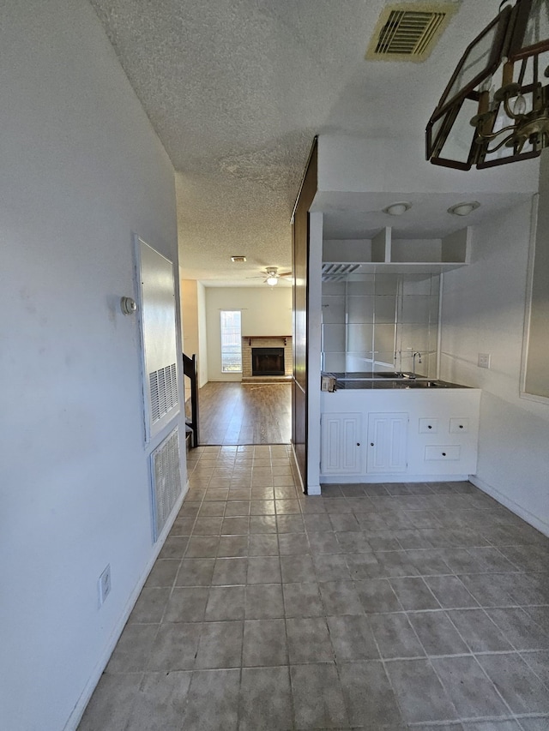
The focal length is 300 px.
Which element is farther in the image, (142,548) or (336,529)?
(336,529)

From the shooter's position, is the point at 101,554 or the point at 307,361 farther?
the point at 307,361

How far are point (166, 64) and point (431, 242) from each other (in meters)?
2.75

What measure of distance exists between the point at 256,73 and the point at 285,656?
2684 millimetres

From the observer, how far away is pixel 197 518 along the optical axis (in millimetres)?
2234

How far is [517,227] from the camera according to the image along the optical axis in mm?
2230

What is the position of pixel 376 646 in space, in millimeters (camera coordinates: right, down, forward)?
(440, 1217, 1284)

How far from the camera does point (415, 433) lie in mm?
2664

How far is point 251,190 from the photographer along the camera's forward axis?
2.68 metres

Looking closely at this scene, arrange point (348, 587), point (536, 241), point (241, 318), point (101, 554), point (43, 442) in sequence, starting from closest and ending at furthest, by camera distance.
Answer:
point (43, 442) < point (101, 554) < point (348, 587) < point (536, 241) < point (241, 318)

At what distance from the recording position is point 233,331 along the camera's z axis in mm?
8273

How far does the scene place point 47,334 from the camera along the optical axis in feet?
2.99

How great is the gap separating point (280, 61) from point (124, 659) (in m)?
2.76

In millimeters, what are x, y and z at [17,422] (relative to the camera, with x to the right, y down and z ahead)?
(-690, 152, 797)

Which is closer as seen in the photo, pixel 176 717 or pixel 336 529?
pixel 176 717

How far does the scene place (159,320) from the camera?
192cm

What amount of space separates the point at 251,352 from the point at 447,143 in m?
7.26

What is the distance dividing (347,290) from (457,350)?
1.26 m

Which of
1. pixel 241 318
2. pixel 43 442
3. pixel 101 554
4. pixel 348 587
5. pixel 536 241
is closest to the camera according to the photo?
pixel 43 442

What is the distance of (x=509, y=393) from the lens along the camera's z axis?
2324mm

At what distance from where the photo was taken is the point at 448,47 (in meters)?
1.36

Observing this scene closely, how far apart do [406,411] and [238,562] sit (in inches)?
71.0

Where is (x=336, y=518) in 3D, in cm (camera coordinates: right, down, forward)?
(46, 114, 222)
